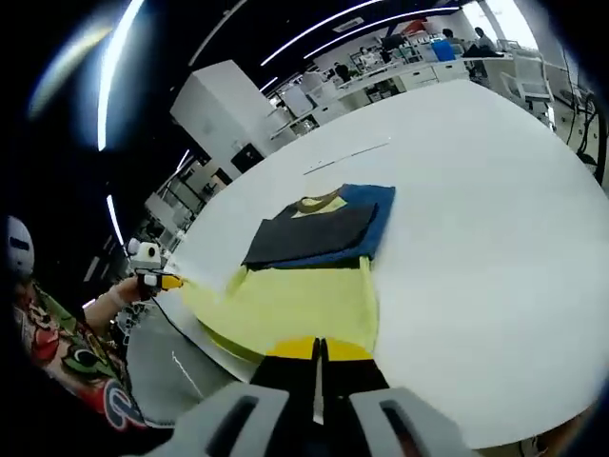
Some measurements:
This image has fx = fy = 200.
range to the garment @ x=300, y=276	0.316 meters.
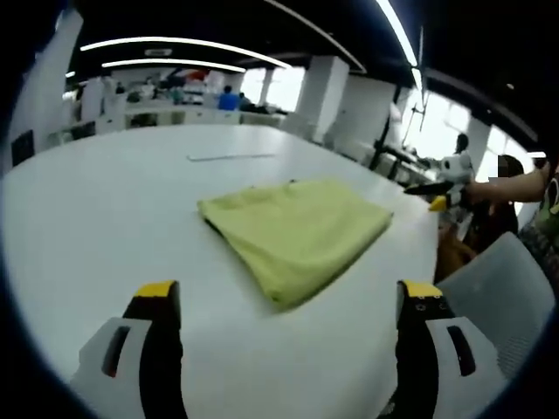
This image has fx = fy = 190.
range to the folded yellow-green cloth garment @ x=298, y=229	0.272 meters.
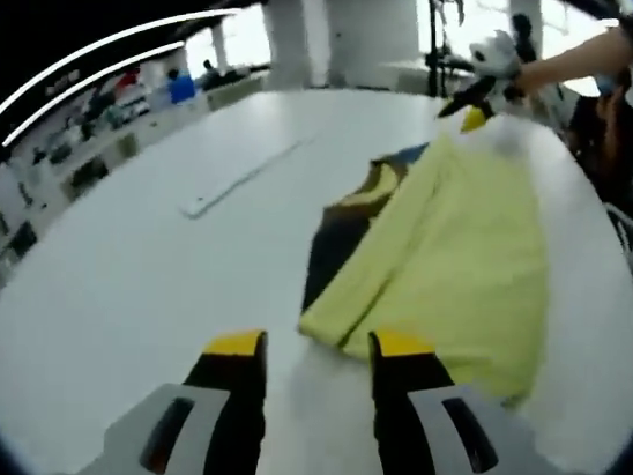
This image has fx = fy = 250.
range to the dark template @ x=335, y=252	0.201 meters.
